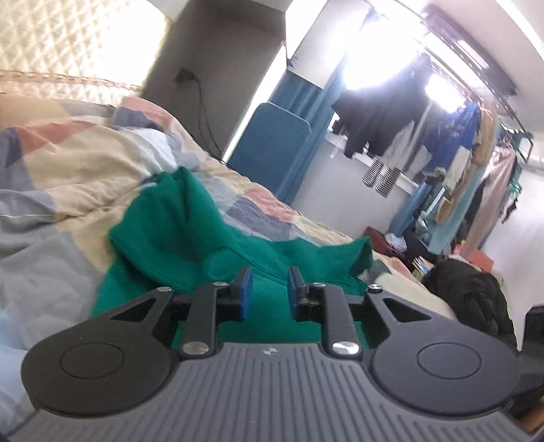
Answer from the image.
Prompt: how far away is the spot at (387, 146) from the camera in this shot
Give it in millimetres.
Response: 1596 millimetres

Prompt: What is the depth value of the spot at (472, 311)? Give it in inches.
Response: 25.0 inches

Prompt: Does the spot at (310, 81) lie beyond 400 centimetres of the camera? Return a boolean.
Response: false

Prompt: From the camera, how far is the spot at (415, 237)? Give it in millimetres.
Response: 2326 millimetres

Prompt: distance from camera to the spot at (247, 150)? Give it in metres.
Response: 1.617 metres

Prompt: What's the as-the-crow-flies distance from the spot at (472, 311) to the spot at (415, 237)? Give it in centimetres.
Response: 186.6 centimetres

